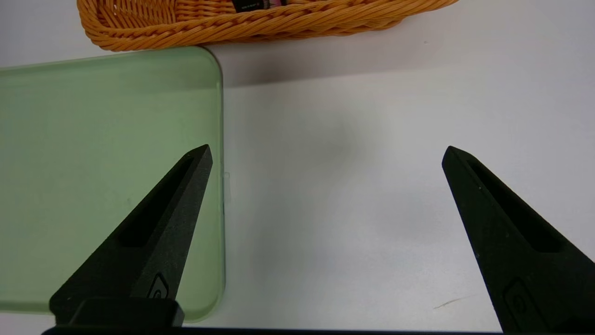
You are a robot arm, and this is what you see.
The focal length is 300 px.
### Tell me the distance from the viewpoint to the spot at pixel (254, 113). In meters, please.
0.299 meters

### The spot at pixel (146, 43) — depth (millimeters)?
228 millimeters

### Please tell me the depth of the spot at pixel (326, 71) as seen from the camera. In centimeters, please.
29.0 centimeters

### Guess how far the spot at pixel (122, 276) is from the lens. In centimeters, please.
6.4 centimeters

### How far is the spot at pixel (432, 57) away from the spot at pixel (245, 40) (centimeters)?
17.9 centimeters

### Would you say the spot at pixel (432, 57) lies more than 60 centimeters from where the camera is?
no

